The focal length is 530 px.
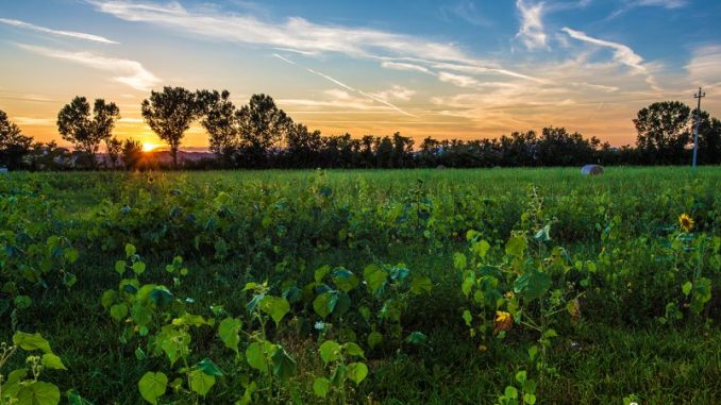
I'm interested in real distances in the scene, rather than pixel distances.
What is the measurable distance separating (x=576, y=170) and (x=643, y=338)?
25.8 metres

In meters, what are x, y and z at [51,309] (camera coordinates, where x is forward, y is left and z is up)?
(4.42, 2.57, -0.89)

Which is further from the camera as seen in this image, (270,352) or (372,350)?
(372,350)

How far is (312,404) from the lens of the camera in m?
2.82

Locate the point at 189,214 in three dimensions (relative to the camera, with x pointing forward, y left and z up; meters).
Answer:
(6.50, 2.09, -0.14)

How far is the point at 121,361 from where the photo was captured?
11.1 ft

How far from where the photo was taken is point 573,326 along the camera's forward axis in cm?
399

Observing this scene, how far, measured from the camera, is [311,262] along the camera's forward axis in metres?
5.93

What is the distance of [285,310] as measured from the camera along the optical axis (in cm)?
233

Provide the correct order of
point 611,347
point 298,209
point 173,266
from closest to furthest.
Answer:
1. point 611,347
2. point 173,266
3. point 298,209

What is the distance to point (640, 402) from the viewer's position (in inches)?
115

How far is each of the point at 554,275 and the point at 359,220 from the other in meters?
2.76

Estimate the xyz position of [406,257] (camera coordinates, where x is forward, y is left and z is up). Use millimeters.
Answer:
(6020, -524, -626)

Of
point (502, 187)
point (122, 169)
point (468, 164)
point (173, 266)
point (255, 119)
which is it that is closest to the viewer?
point (173, 266)

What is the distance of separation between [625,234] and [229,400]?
227 inches

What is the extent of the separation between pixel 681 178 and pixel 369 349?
18.6 m

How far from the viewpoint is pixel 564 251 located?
3375mm

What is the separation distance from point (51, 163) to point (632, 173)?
1496 inches

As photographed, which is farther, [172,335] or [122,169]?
[122,169]

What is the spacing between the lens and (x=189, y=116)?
55.9m

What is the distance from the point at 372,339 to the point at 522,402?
0.95m

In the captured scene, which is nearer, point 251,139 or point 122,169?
point 122,169

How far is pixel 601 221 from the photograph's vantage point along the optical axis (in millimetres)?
7891
